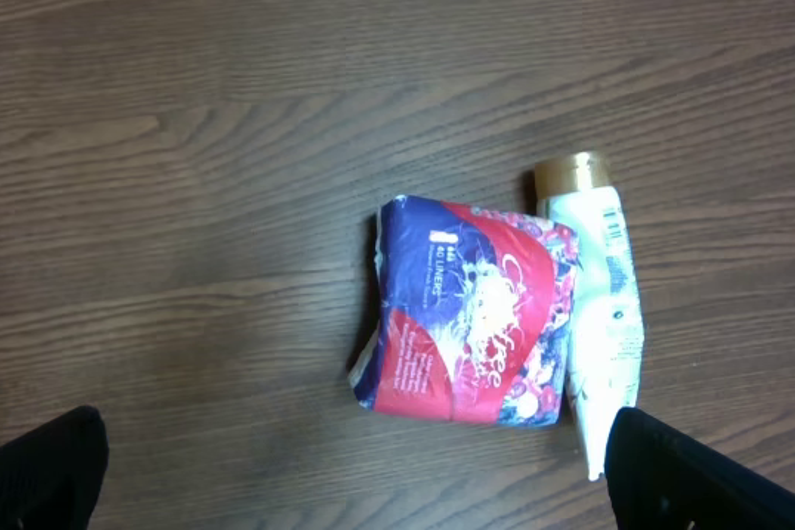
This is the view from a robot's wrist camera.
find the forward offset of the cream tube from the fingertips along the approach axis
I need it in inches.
9.1 inches
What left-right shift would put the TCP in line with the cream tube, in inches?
5.8 inches right
